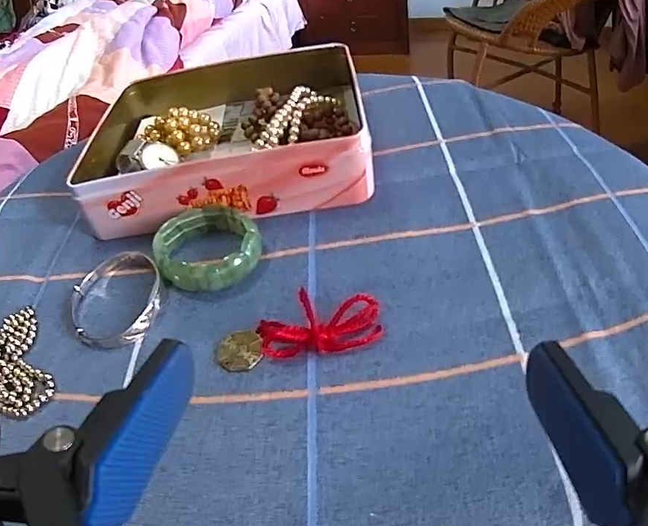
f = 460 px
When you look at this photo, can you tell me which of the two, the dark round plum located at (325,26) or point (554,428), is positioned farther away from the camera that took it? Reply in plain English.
There isn't a dark round plum in this view.
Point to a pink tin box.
(229,192)
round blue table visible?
yes
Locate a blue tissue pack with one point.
This image doesn't seem to have a blue tissue pack in it.
